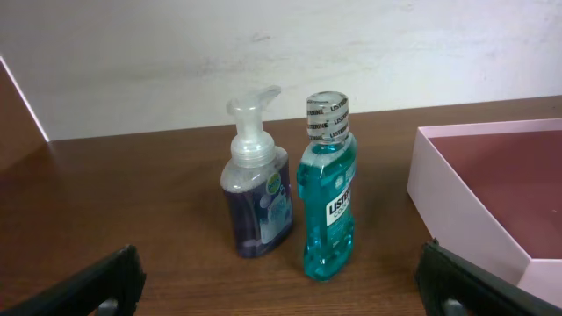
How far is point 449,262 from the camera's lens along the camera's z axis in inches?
3.09

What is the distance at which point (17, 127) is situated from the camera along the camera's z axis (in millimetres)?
578

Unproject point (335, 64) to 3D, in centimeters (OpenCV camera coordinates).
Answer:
(10.7, -18.8, 57.0)

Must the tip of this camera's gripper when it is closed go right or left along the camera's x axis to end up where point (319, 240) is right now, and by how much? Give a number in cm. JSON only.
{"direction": "right", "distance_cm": 3.3}

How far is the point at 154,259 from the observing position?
1.044 ft

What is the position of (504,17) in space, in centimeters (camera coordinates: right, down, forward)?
(41.6, -26.3, 52.7)

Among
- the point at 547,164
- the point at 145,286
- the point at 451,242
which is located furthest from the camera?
the point at 547,164

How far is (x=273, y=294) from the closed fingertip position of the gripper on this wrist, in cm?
19.7

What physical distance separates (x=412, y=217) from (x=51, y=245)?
444 millimetres

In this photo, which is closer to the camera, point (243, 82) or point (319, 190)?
point (319, 190)

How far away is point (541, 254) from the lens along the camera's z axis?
27.7 cm

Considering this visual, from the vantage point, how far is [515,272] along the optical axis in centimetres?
18.2

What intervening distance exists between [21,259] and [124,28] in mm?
416

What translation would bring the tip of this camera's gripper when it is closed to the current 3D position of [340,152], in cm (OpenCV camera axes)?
(4.6, -3.8, 12.3)

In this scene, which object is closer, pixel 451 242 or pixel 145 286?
pixel 451 242

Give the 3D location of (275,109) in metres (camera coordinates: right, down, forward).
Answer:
(-0.014, -0.106, 0.618)

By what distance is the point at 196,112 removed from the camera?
0.621 meters

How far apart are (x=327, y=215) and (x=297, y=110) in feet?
1.366

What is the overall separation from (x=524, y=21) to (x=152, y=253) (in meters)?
0.736

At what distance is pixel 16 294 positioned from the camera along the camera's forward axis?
0.294 metres

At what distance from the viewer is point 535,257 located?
0.902 feet

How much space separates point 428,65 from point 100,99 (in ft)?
2.255

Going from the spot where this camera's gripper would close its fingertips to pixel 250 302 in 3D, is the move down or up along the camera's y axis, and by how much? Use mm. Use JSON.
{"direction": "down", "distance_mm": 100}

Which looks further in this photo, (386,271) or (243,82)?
(243,82)

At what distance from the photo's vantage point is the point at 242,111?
0.237m

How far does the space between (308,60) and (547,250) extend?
45.7 cm

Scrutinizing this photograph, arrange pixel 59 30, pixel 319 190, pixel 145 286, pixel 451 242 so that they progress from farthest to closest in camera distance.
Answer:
pixel 59 30
pixel 145 286
pixel 451 242
pixel 319 190
